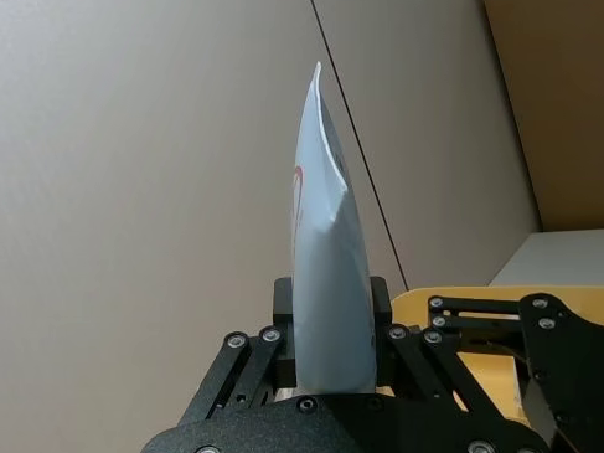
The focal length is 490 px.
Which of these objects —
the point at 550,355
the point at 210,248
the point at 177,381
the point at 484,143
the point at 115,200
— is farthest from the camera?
the point at 484,143

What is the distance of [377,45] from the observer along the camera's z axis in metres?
0.66

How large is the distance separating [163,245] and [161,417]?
0.15 m

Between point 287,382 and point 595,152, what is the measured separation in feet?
2.95

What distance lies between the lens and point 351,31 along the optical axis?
2.048 feet

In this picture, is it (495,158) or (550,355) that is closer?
(550,355)

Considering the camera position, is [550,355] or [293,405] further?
[550,355]

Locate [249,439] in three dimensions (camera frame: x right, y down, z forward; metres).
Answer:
(-0.013, 0.055, 0.129)

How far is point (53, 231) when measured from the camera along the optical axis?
37.2 cm

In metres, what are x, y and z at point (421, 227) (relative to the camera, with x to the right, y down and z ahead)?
(0.173, 0.001, 0.706)

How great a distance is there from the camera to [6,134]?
0.35 meters

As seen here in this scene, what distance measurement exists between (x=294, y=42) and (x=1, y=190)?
344 millimetres

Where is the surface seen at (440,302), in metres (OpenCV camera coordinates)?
(0.061, 0.033, 0.213)

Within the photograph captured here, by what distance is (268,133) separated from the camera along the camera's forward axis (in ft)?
1.71

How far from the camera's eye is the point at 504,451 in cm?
12.2

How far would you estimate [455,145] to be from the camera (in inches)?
31.01

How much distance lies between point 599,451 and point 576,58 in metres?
0.84

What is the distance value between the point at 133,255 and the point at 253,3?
296 millimetres

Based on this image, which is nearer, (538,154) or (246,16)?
(246,16)

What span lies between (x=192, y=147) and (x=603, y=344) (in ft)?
1.21

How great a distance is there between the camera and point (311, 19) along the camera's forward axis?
1.883 ft

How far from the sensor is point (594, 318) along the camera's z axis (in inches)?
19.89

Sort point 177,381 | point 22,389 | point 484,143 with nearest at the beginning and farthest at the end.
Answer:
1. point 22,389
2. point 177,381
3. point 484,143
